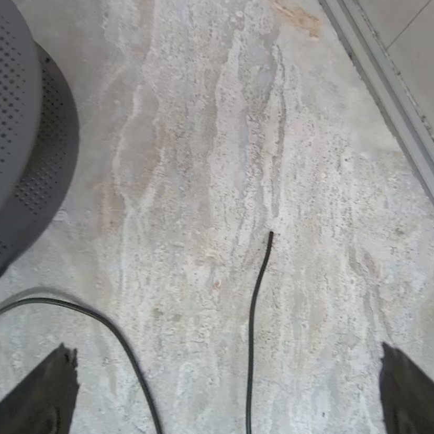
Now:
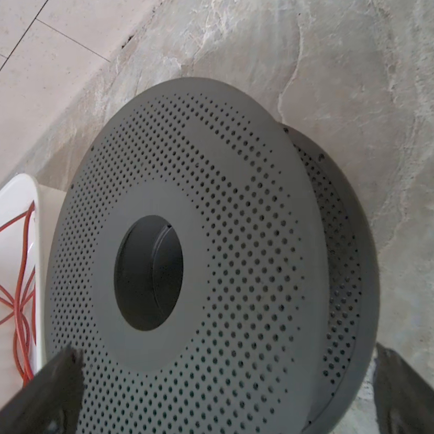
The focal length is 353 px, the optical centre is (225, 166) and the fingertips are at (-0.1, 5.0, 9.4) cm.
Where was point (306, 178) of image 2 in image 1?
[38, 66]
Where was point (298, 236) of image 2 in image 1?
[23, 104]
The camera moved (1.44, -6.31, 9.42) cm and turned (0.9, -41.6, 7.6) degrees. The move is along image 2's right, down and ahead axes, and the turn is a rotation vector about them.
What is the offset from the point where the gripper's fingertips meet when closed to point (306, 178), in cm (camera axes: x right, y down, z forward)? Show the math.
Match in image 1: (38, 66)
Lens distortion: small, but non-square pixels can throw off triangulation
Estimated depth ~ 13.8 cm
Right of the camera = (x - centre x) * depth / focal length = (306 - 225) * 13.8 / 353 = 3.2 cm
Down from the camera = (y - centre y) * depth / focal length = (178 - 166) * 13.8 / 353 = 0.5 cm
Offset = (right, down, depth) - fingertips = (3.2, 0.5, 13.8) - (-0.1, 5.0, 9.4) = (3.3, -4.5, 4.4) cm
If I closed now, would that point be between the fingertips? no
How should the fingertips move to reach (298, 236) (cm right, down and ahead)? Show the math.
Match in image 1: (23, 104)
Lens distortion: small, but non-square pixels can throw off triangulation
Estimated depth ~ 13.4 cm
Right of the camera ~ 2.8 cm
Down from the camera ~ 2.5 cm
Offset = (right, down, depth) - fingertips = (2.8, 2.5, 13.4) - (-0.1, 5.0, 9.4) = (2.9, -2.5, 4.0) cm
If I closed now, would that point be between the fingertips? no
